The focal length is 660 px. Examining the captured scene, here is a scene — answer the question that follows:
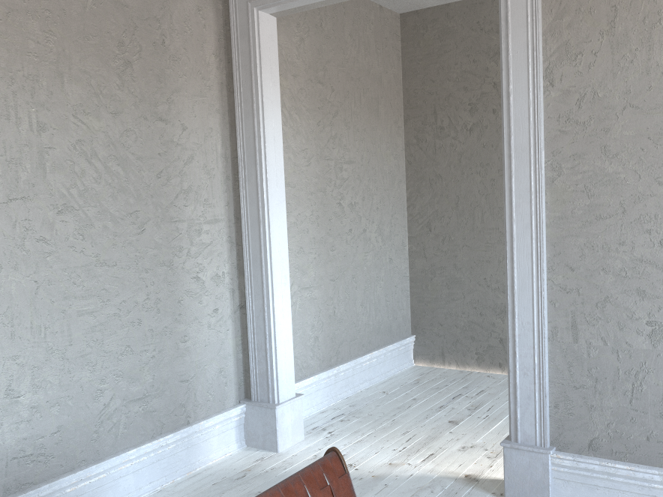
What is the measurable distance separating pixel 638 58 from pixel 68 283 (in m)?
2.89

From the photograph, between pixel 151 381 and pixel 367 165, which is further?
pixel 367 165

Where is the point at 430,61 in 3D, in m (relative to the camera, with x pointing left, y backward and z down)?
(-0.90, -6.02, -1.69)

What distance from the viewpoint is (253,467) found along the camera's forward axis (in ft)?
13.2

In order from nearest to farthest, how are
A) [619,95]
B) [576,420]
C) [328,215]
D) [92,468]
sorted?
[619,95] < [576,420] < [92,468] < [328,215]

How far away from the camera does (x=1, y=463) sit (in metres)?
3.07

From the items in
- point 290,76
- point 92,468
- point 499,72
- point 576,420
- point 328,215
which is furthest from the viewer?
point 499,72

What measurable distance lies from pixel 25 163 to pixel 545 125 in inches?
97.2

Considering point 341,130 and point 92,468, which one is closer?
point 92,468

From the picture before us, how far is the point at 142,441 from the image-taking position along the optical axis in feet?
12.2

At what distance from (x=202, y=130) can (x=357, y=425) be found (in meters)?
2.28

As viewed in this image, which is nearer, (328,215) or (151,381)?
(151,381)

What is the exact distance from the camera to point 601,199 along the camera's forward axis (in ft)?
9.99

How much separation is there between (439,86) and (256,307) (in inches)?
114

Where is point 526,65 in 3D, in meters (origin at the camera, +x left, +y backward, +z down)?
(-0.94, -3.18, -0.88)

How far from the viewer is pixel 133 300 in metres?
3.68

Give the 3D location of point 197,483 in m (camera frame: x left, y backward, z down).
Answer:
(0.77, -3.82, 1.35)

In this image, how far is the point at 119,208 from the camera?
3.61 meters

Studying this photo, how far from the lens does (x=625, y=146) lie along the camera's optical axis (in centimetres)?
297

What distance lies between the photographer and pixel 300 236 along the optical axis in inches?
194

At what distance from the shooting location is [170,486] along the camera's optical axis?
12.5 ft

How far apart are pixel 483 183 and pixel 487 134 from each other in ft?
1.39

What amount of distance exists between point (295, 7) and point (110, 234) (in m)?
1.75
